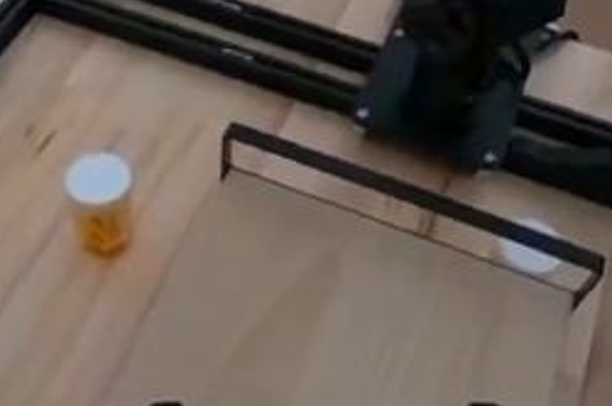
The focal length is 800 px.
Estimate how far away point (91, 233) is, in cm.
55.7
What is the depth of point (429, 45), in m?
0.59
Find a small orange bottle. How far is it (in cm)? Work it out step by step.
Pixel: (101, 169)
Edges: (97, 152), (97, 253)
Span in the image = 253 - 152 = 101 px
Actual span: about 7.2 cm
Distance = focal length * actual span / span in the image = 800 * 7.2 / 101 = 57.0 cm
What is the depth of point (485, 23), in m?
0.54
